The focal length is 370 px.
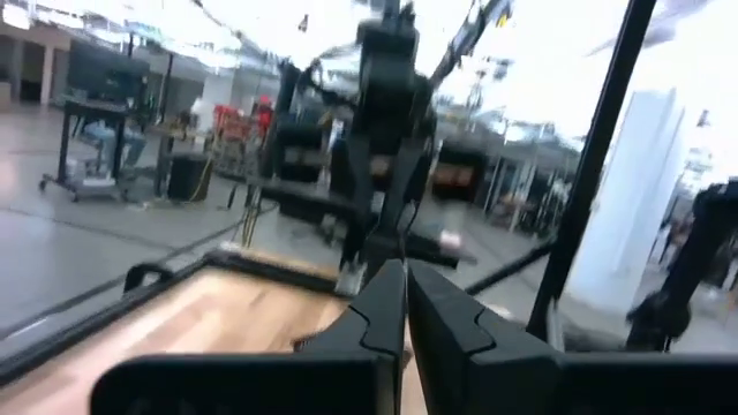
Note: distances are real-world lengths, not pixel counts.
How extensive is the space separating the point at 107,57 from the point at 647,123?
486.4 centimetres

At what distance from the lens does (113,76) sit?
3.214 m

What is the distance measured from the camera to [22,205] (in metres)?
2.427

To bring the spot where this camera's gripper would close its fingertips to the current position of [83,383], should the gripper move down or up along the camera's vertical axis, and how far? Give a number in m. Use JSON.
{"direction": "down", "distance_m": 0.166}

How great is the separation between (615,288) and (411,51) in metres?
4.225

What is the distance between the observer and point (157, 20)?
12.065 feet

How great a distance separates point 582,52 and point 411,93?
4.215m

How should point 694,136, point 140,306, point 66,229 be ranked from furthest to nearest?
point 694,136 > point 66,229 > point 140,306

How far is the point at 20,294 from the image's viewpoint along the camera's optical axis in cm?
161.9

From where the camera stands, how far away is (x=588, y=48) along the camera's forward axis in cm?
365.8

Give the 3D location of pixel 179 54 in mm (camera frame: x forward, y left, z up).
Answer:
(3729, 1943, 1575)

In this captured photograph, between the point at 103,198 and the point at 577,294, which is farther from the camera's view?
the point at 577,294

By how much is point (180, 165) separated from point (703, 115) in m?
4.858

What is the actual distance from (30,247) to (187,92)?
226.8cm

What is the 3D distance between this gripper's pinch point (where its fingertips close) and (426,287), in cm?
2.5

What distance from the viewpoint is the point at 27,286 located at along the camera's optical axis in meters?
1.689

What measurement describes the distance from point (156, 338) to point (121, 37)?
4391mm

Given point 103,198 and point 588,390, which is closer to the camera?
point 588,390

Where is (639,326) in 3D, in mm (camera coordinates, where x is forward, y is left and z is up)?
(873, -632, -274)

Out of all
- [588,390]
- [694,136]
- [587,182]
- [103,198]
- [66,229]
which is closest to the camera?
[588,390]

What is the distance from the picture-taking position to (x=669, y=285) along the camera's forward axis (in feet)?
2.658

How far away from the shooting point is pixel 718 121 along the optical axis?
3.428 m

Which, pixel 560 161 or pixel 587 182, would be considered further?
pixel 560 161

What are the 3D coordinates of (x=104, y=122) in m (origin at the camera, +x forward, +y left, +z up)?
(3.189, 2.312, 0.762)

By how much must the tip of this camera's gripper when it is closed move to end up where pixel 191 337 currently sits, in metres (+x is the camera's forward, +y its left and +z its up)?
(0.409, 0.262, -0.158)

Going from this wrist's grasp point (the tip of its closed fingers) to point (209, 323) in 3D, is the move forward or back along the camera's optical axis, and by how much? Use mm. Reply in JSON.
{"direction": "forward", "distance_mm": 450}

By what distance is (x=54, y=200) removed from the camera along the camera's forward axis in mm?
2651
